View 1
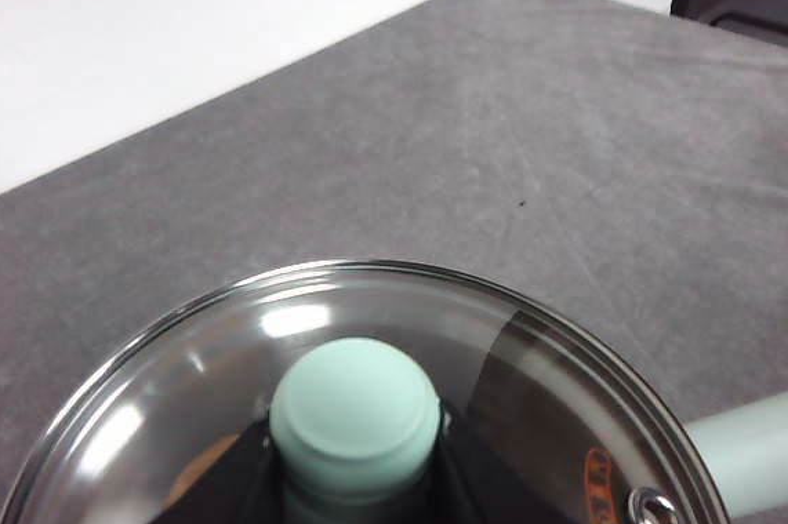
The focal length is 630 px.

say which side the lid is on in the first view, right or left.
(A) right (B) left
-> A
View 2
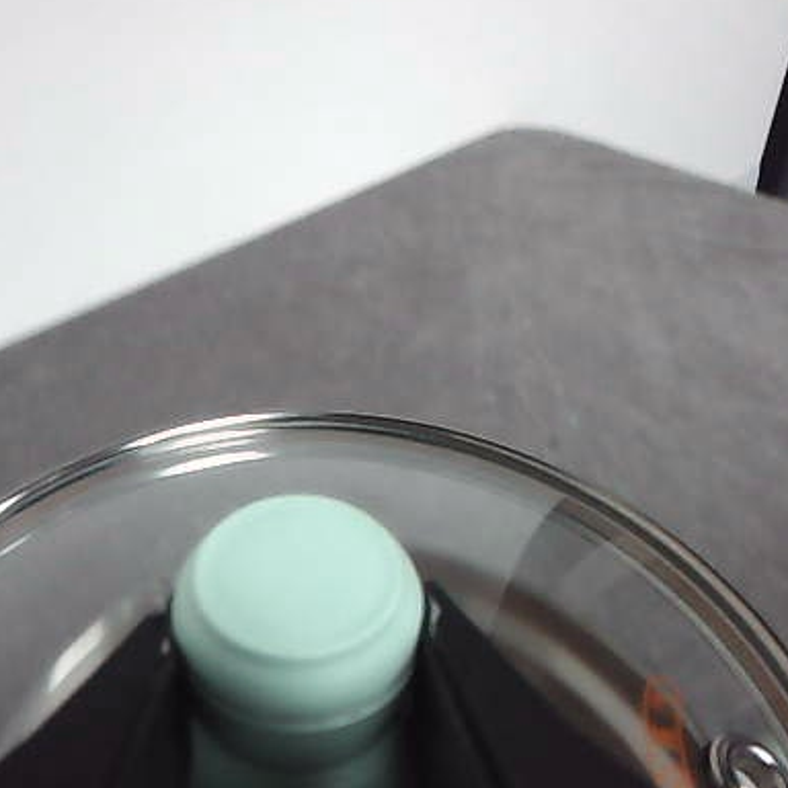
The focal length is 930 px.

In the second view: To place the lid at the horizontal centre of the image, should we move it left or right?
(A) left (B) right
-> A
